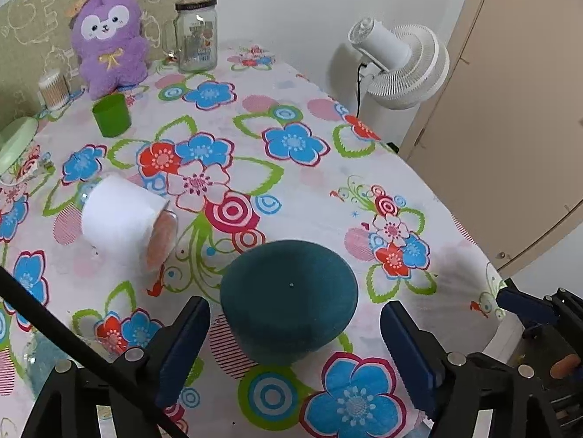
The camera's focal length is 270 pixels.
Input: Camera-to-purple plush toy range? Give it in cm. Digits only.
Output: 29.6
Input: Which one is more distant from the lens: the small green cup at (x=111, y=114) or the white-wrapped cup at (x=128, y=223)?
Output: small green cup
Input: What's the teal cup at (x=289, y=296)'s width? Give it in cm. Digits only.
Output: 6.0
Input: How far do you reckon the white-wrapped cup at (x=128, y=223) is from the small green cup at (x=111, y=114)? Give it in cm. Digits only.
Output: 21.8
